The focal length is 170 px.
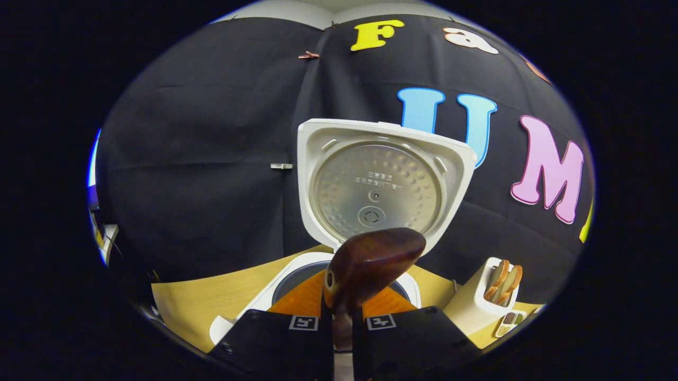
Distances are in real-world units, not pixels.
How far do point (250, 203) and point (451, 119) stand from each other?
1.101m

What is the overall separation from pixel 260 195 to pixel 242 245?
387mm

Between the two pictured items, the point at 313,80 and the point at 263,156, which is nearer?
the point at 313,80

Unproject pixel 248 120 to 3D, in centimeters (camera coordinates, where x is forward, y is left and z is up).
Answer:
(75.5, 50.3, 45.8)

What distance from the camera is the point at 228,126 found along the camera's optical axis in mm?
674

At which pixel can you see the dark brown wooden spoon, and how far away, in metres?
(371, 264), 0.059 metres

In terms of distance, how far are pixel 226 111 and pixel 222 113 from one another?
0.027 metres

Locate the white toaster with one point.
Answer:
(476, 296)

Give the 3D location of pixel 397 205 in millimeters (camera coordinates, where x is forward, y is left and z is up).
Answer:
(244, -85, -18)

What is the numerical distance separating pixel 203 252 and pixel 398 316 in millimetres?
1071

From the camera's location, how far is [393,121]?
51.8 centimetres

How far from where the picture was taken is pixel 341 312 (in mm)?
76

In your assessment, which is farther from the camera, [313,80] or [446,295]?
[313,80]

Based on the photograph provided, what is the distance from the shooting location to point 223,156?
2.361 feet

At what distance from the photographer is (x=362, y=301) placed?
7.5cm

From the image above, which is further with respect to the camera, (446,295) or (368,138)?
(446,295)

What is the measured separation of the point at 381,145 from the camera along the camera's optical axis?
0.211 m

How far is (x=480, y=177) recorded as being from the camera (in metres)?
0.399

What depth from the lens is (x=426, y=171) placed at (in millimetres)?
206
